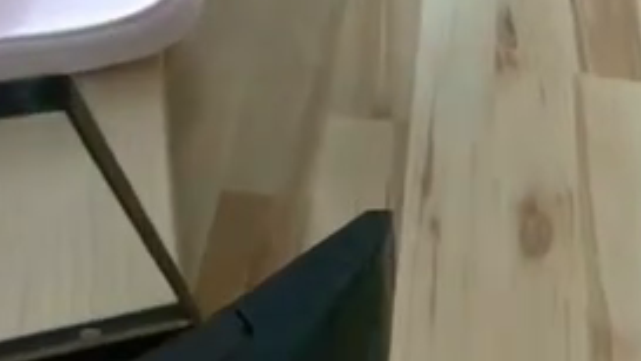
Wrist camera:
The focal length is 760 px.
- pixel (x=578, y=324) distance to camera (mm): 339
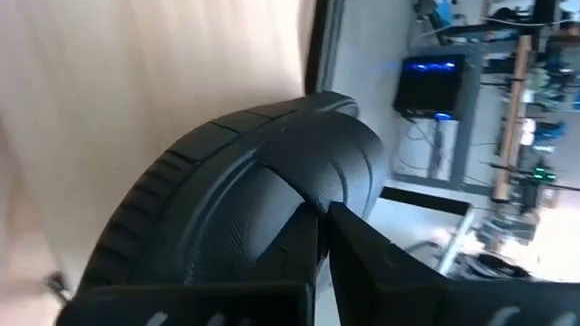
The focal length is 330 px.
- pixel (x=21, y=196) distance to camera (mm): 179
